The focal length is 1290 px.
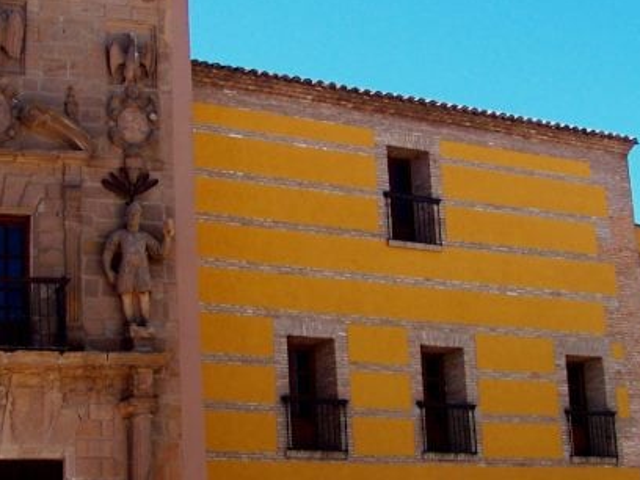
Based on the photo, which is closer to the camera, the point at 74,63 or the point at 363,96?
the point at 74,63

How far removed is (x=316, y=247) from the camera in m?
19.6

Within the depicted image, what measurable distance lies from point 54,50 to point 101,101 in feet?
2.82

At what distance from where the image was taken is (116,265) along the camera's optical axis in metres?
15.7

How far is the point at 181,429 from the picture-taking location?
15.5m

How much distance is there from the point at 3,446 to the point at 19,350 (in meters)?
1.12

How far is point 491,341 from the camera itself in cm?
2083

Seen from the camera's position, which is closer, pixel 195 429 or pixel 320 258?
pixel 195 429

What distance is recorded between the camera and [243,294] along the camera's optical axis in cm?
1873

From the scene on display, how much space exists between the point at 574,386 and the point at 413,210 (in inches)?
168

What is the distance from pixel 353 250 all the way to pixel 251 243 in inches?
70.5

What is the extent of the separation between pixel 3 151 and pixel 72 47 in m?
1.77

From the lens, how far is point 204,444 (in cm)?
1586

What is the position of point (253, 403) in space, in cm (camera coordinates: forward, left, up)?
(1833, 95, -233)

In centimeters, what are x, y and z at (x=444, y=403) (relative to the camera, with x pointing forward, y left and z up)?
(2016, -194, -256)

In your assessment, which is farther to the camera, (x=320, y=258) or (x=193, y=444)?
(x=320, y=258)

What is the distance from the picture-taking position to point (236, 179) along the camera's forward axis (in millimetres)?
19121

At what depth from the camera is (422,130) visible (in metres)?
21.2

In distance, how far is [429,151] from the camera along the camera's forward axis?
2113 cm

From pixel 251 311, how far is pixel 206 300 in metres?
0.71

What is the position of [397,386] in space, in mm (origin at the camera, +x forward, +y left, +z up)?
(19741, -1183, -2242)
